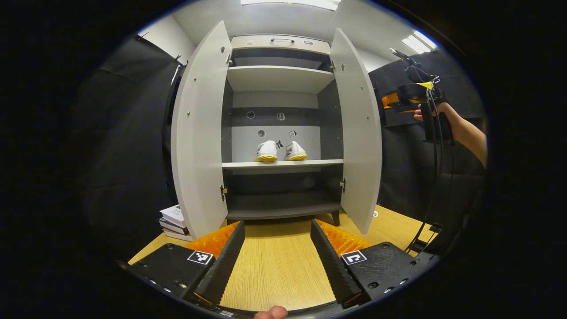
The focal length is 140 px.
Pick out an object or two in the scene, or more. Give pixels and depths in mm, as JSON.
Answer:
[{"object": "cabinet shelf", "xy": [282, 164], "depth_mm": 464}]

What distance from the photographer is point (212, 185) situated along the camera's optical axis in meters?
0.369

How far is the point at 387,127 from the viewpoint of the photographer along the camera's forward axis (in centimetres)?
87.0

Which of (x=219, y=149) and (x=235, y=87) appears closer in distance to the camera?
(x=219, y=149)

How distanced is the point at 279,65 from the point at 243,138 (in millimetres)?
507

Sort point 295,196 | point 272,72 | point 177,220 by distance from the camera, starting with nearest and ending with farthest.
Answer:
point 177,220
point 272,72
point 295,196

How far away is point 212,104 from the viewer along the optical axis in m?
0.361

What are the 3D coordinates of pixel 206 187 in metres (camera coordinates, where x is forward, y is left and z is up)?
(0.327, 0.198, -0.081)

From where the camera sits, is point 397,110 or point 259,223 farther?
point 397,110

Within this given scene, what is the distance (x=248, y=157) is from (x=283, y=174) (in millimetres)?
208

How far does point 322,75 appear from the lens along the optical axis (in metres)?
0.502

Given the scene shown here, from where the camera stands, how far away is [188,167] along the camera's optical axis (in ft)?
0.789

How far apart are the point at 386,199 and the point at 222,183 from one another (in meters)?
1.305

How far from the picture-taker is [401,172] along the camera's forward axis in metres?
0.894

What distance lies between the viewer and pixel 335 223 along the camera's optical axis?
0.535 metres

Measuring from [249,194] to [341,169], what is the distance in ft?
1.452

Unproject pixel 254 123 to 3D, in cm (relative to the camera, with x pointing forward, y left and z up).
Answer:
(72.9, 14.9, 22.3)

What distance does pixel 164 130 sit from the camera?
695 millimetres
